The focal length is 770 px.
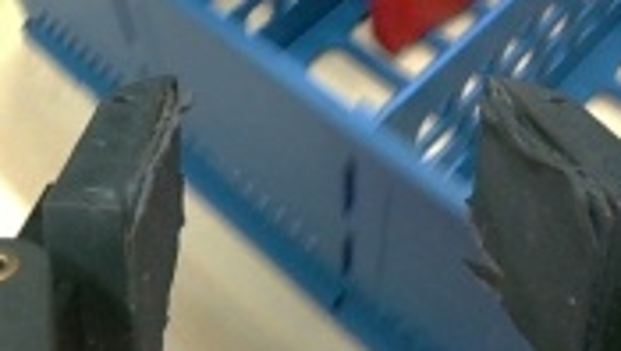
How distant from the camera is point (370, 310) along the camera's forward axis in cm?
22.4

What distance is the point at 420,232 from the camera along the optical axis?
16.5cm

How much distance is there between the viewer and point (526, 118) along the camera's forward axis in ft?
0.29

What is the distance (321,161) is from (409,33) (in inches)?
4.54

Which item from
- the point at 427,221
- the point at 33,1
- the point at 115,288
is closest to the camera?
the point at 115,288

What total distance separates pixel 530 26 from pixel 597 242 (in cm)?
14.4

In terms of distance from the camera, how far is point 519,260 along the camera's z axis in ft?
0.29

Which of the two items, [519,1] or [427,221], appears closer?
[427,221]

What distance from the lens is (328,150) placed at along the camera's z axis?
172mm

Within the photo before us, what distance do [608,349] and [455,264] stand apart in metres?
0.09

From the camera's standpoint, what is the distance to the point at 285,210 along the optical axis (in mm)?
220

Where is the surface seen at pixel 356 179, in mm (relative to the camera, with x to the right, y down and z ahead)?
(10, 0, 171)

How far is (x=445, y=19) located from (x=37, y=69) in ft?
0.52

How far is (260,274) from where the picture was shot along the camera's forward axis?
24.4 cm

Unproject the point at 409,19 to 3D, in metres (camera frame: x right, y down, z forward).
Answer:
(0.035, -0.056, 0.272)

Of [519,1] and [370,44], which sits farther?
[370,44]

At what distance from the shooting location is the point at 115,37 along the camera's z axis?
0.23 m

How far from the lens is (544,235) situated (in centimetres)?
8.1

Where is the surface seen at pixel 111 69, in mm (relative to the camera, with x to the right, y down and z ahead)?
(-67, -36, 256)

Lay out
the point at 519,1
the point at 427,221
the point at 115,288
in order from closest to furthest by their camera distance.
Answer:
1. the point at 115,288
2. the point at 427,221
3. the point at 519,1

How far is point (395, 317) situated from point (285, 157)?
0.181ft

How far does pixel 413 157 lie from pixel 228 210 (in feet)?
0.36

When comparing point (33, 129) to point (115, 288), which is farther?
point (33, 129)
